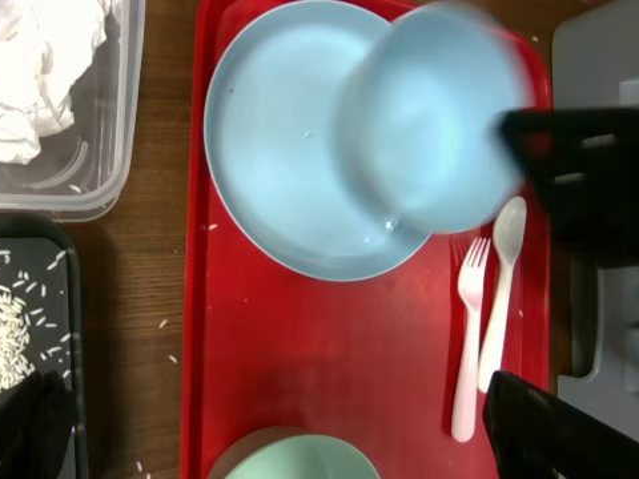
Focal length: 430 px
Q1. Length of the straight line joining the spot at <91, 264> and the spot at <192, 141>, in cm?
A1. That's roughly 9.4 cm.

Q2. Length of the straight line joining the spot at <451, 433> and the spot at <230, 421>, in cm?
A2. That's roughly 17.6 cm.

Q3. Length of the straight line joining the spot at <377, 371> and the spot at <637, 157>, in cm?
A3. That's roughly 20.2 cm.

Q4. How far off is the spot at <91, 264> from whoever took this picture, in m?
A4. The depth is 0.237 m.

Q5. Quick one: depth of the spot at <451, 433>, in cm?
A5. The depth is 34.0 cm.

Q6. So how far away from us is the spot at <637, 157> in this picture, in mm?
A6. Estimated at 195 mm.

